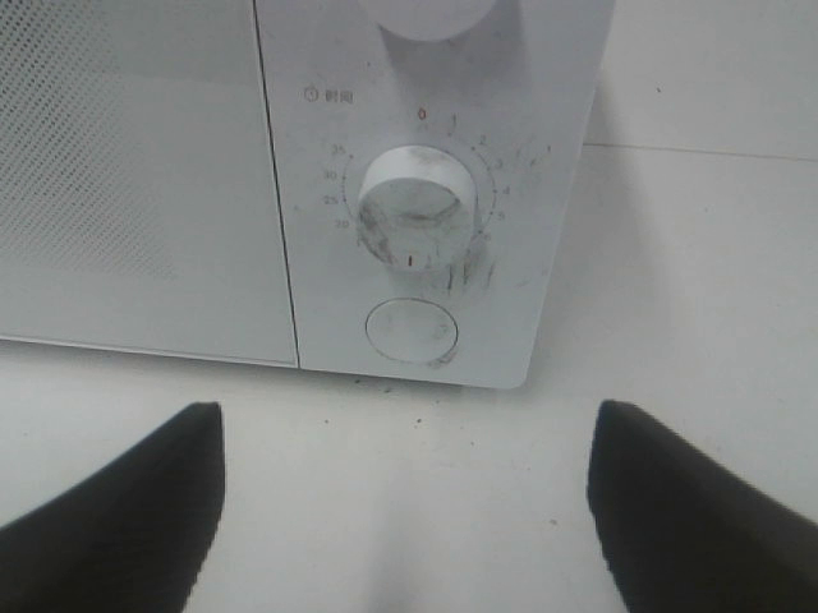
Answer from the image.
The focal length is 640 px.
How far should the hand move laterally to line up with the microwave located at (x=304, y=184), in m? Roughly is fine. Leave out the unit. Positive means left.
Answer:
0.03
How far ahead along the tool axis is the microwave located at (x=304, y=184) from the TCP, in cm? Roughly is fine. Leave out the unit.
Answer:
10
